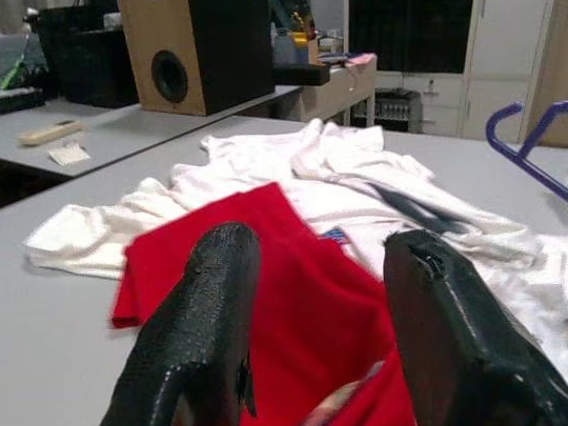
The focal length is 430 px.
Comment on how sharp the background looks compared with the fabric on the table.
The whole image is somewhat soft and grainy, with the background a little blurry as well.
What depth would a depth sensor at the camera report for the surface at (284, 93)? Roughly is fine.
About 1091mm
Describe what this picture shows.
Two black gripper fingers reach toward a red cloth and crumpled white fabric on a grey table, with a speaker-like box and cabinets in the background.
Camera-to-red garment at (302, 276) range? Roughly is fine.
About 241mm
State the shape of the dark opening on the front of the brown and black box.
Round
I need to know which is nearer the camera, the surface at (550, 284) or the surface at (336, 305).
The surface at (336, 305)
